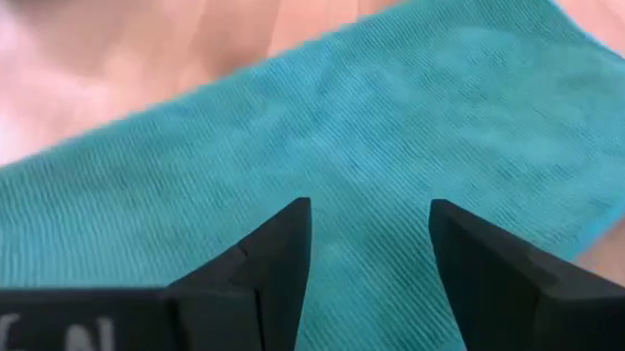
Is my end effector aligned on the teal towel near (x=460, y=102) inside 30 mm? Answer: No
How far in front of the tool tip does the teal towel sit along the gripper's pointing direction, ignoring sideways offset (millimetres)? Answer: 63 mm
